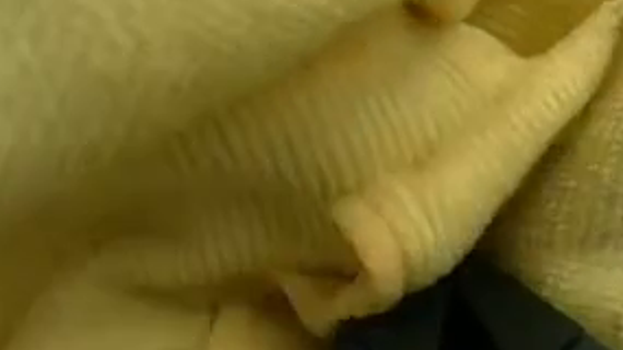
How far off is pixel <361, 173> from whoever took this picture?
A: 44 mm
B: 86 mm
B
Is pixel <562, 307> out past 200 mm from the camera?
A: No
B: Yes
A
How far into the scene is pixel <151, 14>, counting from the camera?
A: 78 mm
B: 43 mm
A
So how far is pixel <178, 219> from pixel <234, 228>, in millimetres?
7 mm
